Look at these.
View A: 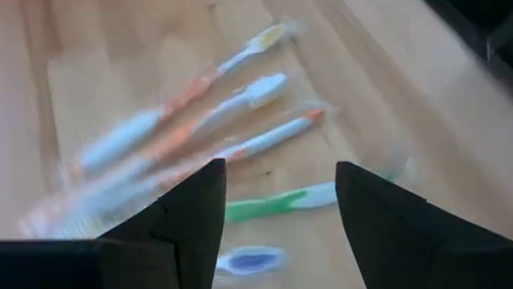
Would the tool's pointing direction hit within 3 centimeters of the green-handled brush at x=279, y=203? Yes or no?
No
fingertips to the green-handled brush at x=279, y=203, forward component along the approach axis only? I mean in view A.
7.1 centimeters or so.
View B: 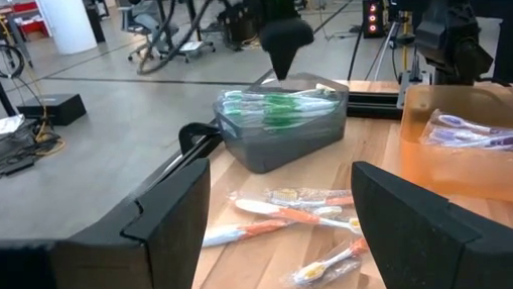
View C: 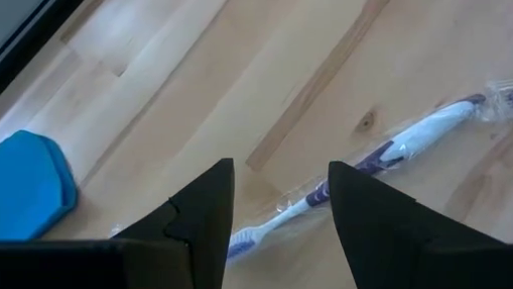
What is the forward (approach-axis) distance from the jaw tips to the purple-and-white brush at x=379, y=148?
Approximately 7.5 centimeters.
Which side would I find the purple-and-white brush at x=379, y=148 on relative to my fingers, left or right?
Right, as far as I can tell.
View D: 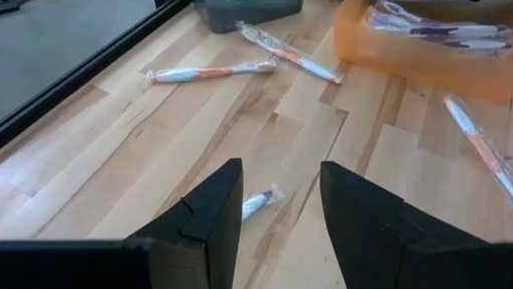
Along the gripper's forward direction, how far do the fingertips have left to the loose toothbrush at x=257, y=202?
I'd say 18.3 centimeters.
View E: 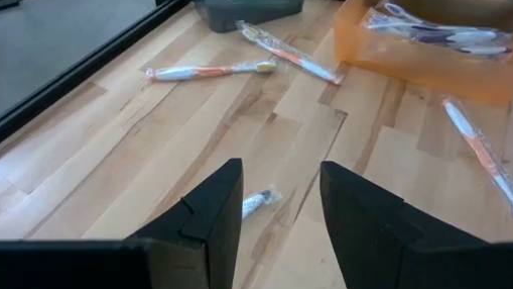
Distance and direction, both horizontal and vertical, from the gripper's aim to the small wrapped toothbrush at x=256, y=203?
Translate 0.6 centimeters to the left and 13.9 centimeters down.
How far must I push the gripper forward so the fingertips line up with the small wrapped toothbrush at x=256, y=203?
18.2 centimeters more.
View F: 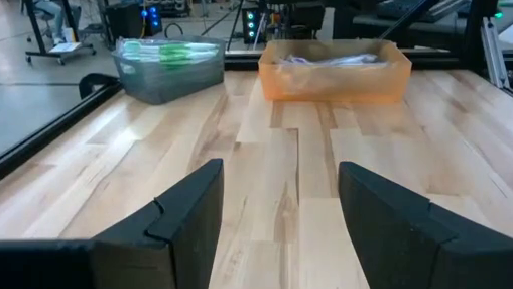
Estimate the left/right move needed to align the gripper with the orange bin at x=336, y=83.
Something like 9.2 centimeters to the right.
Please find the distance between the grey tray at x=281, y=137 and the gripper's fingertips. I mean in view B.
I'd put it at 37.6 centimeters.
